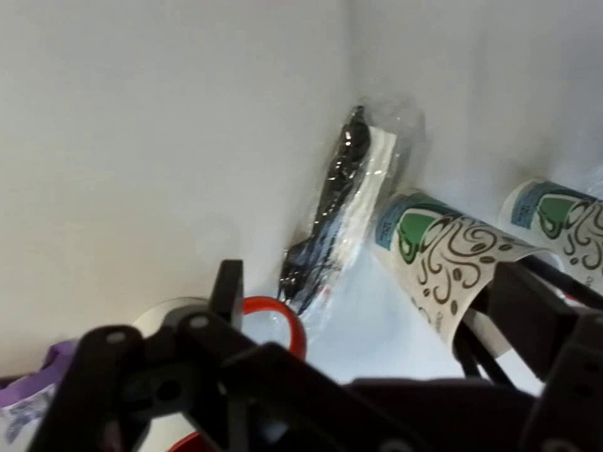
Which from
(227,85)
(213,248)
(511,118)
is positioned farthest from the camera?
(511,118)

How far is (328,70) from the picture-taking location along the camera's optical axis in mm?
278

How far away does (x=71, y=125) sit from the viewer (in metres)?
0.227

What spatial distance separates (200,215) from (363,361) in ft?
0.822

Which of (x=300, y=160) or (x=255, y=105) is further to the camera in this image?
(x=300, y=160)

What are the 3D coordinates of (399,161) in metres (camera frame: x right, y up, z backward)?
(0.071, 0.047, -0.340)

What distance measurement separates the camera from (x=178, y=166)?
0.264 m

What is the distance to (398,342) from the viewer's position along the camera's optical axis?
0.463 metres

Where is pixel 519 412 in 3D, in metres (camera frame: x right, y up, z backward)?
(0.041, -0.035, -0.089)

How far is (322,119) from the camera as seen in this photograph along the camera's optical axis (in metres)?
0.293

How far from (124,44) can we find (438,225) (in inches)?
8.43

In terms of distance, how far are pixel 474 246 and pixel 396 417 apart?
210mm

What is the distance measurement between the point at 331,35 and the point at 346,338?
0.860ft

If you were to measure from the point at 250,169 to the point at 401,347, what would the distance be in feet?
0.908

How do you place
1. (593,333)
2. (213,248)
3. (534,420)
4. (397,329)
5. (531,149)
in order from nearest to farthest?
(534,420) → (593,333) → (213,248) → (531,149) → (397,329)

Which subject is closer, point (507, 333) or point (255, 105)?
point (507, 333)

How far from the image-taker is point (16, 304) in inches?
10.20

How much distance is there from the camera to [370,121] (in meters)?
0.311

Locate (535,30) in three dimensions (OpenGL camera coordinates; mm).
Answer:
(166, 139, -337)

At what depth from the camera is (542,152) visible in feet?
1.353

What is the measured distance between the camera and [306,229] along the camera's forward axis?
0.332 m

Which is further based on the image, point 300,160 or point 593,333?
point 300,160

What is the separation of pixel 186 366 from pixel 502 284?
10.5 cm
